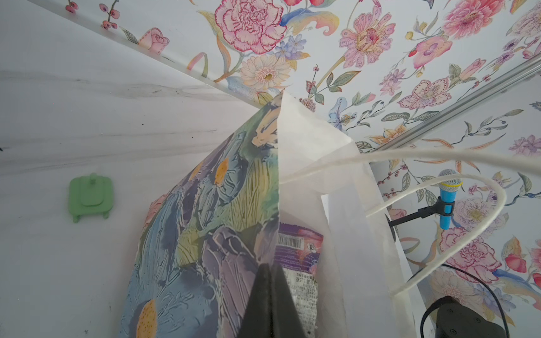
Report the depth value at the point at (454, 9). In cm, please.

49.4 centimetres

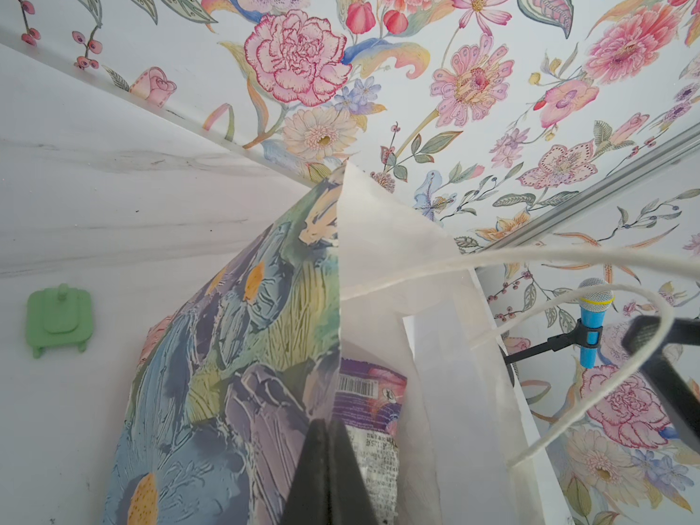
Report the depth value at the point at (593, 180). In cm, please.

82.3 centimetres

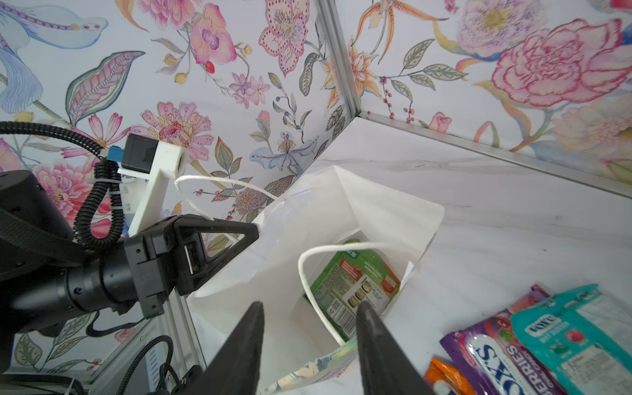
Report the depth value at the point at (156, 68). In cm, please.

41.4 centimetres

